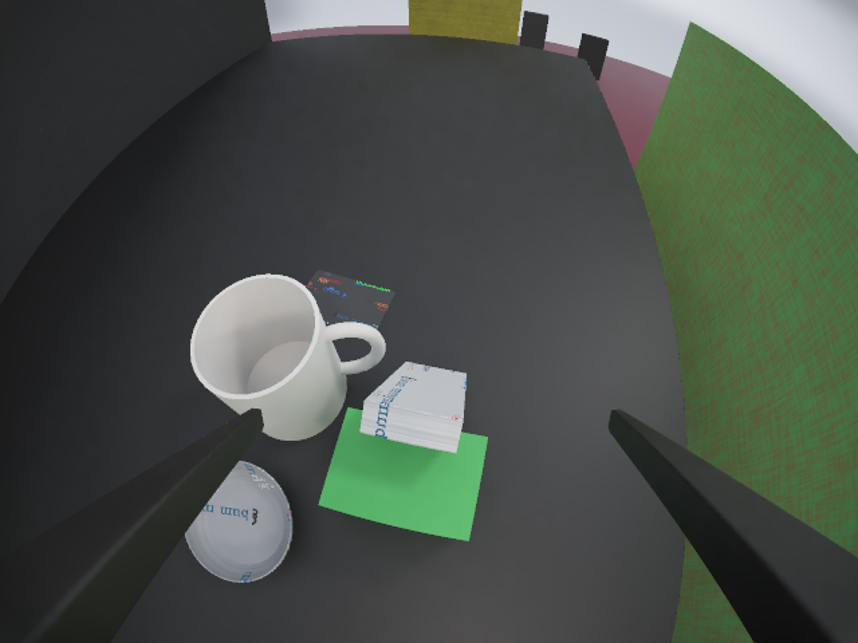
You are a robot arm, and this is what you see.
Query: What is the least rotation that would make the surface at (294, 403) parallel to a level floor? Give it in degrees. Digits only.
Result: 90
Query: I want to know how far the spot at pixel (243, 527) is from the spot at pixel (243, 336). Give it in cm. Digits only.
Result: 14.8
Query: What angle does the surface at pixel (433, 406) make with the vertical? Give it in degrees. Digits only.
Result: 37
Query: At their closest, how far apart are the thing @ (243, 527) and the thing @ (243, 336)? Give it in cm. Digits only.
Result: 2.7
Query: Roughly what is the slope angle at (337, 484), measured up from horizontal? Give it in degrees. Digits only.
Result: 0
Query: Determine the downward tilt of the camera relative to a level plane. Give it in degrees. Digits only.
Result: 58
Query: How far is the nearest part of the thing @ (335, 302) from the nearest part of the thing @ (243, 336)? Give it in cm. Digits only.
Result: 2.0
